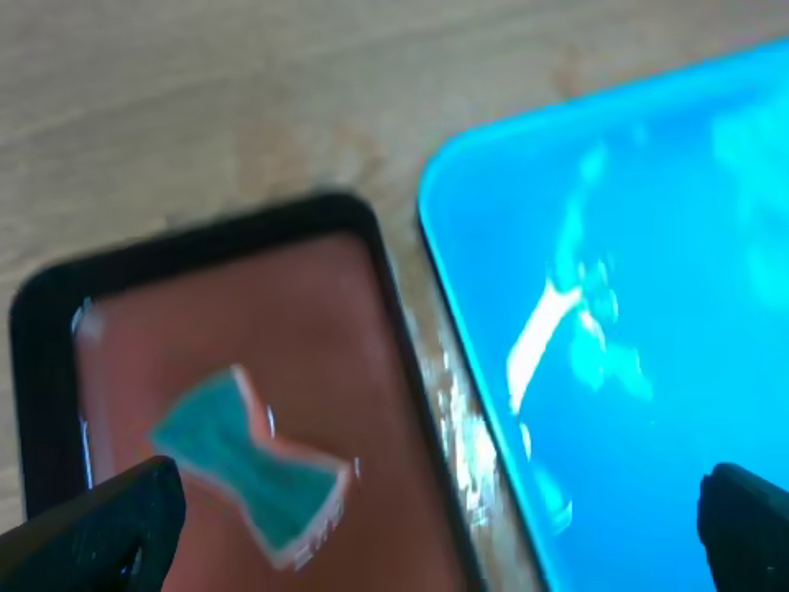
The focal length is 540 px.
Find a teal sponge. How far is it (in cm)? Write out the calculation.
Position in the image: (252, 469)
Opposite edges: (186, 394), (326, 533)
Apparent size = √((326 − 186)² + (533 − 394)²) = 197 px
Actual size ≈ 9.5 cm
Distance from the camera = focal length × actual size / apparent size = 540 × 9.5 / 197 = 26.0 cm
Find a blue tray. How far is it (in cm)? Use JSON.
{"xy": [704, 247], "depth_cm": 31.2}
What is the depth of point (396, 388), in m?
0.29
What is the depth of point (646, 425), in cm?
28.2
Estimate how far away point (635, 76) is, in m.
0.35
